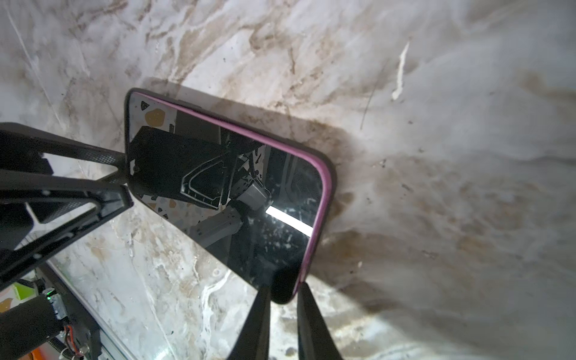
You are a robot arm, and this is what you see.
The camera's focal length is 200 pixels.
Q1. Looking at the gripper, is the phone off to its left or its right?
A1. Left

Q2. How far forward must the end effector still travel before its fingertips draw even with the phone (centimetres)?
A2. 3.2 centimetres

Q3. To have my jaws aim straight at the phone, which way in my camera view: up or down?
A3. Up

